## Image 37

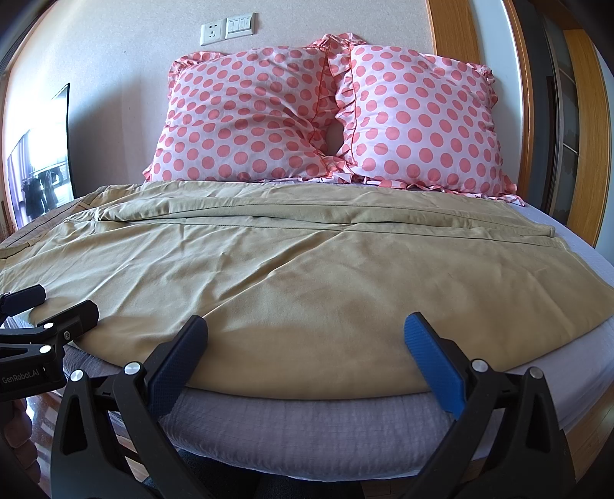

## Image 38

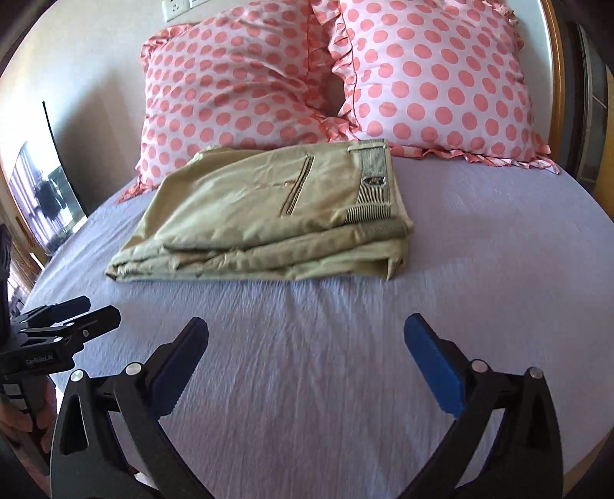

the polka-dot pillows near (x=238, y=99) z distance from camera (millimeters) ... 364
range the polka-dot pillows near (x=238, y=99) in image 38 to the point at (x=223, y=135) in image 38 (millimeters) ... 78
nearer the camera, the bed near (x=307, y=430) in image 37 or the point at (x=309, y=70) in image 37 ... bed near (x=307, y=430) in image 37
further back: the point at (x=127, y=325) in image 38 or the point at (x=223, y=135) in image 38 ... point at (x=223, y=135) in image 38
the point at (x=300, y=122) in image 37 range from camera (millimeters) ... 501
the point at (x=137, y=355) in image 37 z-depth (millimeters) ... 87
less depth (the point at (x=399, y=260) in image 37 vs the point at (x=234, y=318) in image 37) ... point at (x=234, y=318) in image 37
